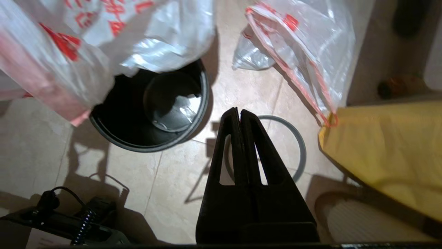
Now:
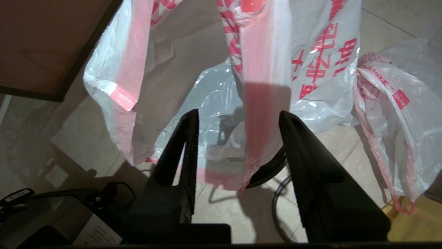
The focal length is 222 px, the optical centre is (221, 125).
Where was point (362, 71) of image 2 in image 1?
[253, 7]
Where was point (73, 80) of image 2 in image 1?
out of view
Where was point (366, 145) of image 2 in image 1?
[288, 80]
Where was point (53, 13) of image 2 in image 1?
out of view
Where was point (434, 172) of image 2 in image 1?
[341, 81]
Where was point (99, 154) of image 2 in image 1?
[37, 176]
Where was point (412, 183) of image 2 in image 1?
[329, 96]
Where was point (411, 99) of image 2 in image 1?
[299, 20]
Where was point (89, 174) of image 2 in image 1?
[33, 201]
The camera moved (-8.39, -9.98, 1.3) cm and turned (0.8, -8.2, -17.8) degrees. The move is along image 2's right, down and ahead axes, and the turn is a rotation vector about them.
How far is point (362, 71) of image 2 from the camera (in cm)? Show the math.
Match in image 1: (253, 7)
Lens distortion: small
With the camera's turn undone = (253, 7) rotated by (-0.8, 8.2, 17.8) degrees = (321, 27)
Parallax in y = 27 − 71 = -44 px
Pixels from centre = 27 − 125 = -98 px
Depth = (focal length × move down − pixels from centre × move ahead) / parallax = (222 × (-9.98) − (-98) × 1.3) / (-44) = (-2215.56 − (-127.4)) / (-44) = -2088.16 / (-44) = 47.5 cm
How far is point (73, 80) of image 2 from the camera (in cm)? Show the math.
Match in image 1: out of view, so can't triangulate
Depth by eye ≈ 80.3 cm
